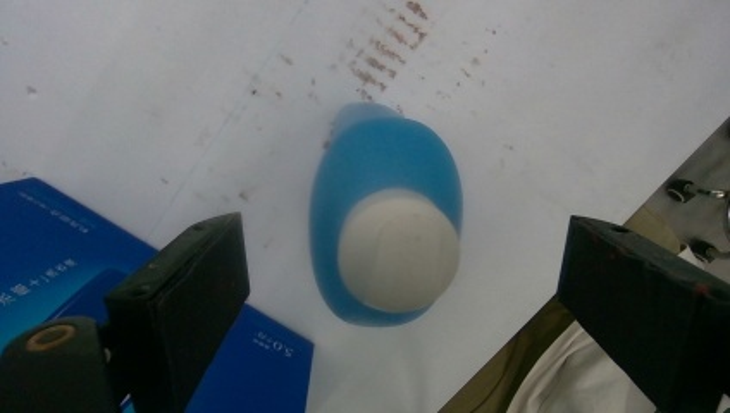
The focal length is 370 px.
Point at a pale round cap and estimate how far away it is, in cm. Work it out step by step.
Position in the image: (398, 240)
Endpoints: (338, 250), (458, 250)
Span in pixels = 458 - 338 = 120 px
Actual span ≈ 3.1 cm
Distance from the camera = focal length * actual span / span in pixels = 370 * 3.1 / 120 = 9.6 cm
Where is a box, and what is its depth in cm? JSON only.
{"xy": [69, 253], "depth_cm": 23.0}
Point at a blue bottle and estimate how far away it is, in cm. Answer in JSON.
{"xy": [386, 193], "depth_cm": 10.2}
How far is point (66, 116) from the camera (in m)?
0.26
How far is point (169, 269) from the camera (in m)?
0.07
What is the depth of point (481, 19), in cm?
25.8
